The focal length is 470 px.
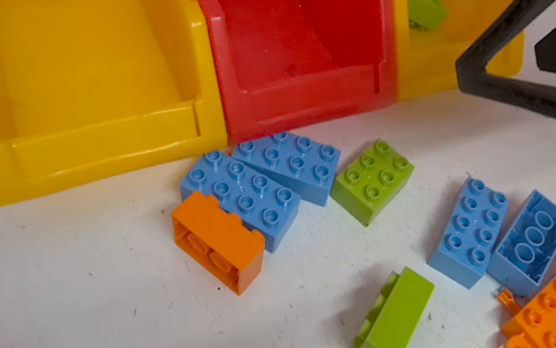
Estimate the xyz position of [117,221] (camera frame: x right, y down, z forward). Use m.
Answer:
(-0.089, 0.027, 0.281)

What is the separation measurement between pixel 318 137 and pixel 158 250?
0.430ft

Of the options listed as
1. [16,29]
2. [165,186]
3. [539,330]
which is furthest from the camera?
[16,29]

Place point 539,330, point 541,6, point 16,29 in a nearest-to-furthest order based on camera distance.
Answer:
point 541,6 < point 539,330 < point 16,29

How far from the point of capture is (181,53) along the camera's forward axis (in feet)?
0.975

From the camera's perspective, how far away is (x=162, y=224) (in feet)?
0.929

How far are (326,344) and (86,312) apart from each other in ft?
0.414

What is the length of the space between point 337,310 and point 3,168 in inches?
7.19

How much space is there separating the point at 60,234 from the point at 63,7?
0.573 ft

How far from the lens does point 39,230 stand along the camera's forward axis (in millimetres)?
274

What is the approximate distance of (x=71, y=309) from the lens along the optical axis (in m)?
0.251

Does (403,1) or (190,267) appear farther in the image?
(403,1)

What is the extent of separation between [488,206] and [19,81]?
0.311 metres

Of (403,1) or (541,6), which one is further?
(403,1)

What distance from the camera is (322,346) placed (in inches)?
9.85

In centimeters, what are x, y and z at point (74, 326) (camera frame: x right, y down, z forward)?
(-10.0, 7.3, 24.6)

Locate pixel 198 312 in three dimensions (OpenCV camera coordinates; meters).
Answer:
(-0.041, 0.071, 0.255)

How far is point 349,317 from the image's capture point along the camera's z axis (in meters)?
0.260

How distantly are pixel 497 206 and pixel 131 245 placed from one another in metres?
0.227

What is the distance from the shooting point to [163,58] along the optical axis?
0.354 m

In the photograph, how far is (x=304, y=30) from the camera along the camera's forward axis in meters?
0.392

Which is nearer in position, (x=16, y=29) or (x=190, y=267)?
(x=190, y=267)

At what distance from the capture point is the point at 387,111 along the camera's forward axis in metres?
0.355
